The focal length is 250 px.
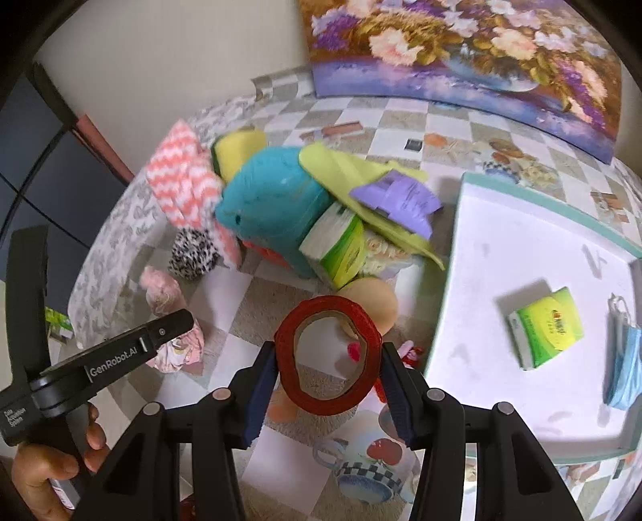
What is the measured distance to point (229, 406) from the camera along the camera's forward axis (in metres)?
0.071

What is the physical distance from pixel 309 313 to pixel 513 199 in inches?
8.94

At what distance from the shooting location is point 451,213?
0.211m

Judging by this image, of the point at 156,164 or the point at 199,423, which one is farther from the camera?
the point at 156,164

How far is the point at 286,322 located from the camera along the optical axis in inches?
4.64

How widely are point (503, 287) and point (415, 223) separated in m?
0.100

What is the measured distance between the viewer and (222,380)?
199 millimetres

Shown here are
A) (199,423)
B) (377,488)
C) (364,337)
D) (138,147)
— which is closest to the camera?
(199,423)

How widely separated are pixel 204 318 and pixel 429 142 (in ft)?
1.106

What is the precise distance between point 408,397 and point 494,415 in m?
0.034

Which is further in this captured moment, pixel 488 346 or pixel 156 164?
pixel 156 164

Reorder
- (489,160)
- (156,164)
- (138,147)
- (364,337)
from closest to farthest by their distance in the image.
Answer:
(364,337) < (156,164) < (489,160) < (138,147)

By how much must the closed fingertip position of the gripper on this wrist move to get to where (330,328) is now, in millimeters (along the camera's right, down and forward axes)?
(3, 1, 68)

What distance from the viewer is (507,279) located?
0.555 ft

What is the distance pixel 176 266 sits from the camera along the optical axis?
0.245 m

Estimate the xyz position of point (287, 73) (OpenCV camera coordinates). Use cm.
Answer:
(-7.9, -44.0, 37.7)

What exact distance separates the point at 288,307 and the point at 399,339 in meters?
0.098

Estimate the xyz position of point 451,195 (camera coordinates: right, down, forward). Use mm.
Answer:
(130, -89, 218)

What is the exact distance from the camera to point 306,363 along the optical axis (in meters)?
0.190

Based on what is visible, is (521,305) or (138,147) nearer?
(521,305)

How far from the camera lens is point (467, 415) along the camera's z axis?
0.219ft

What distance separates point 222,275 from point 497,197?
0.297m

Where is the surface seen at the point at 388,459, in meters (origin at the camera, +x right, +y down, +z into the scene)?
(0.047, 0.131, 0.143)

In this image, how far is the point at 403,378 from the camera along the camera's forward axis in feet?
0.288

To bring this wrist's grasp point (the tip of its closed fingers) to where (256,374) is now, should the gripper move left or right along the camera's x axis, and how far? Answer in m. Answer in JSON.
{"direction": "left", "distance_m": 0.028}

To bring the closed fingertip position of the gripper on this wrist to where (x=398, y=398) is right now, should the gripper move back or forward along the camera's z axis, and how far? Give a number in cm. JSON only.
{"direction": "back", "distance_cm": 4.5}

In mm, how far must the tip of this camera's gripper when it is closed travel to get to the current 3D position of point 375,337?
30
